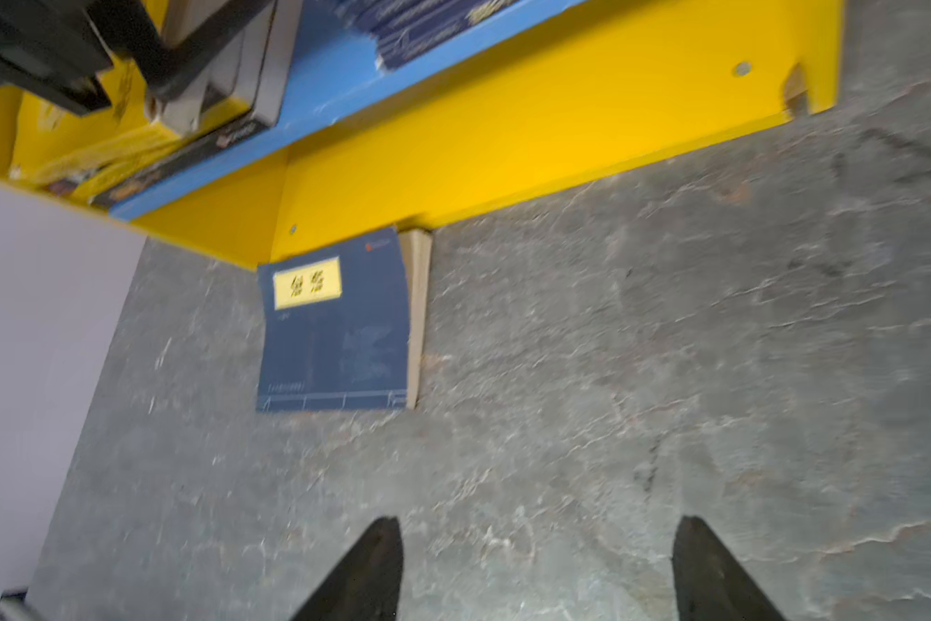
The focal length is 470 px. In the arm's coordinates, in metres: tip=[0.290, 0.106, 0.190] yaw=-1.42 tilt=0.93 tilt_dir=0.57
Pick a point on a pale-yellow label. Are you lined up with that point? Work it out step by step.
Pale-yellow label: at (312, 283)
Where the gripper would land, going straight down: (701, 502)
Error right in the image: about -0.309 m
Error up in the image: about 0.156 m
Image right, in the arm's axes = (cos(yaw), sin(yaw)) = (cos(-1.42), sin(-1.42)) = (0.150, -0.989)
Image up, in the arm's axes = (-sin(yaw), cos(yaw)) = (0.989, 0.150)
Move = error right * image right + error up * image up = -0.309 * (0.150, -0.989) + 0.156 * (0.989, 0.150) = (0.108, 0.329) m
Goal = tip + move = (0.290, 0.106) + (0.108, 0.329) = (0.398, 0.435) m
Distance to move = sqrt(0.108^2 + 0.329^2) = 0.346 m
Lined up (within 0.02 m)? 0.346 >= 0.02, so no
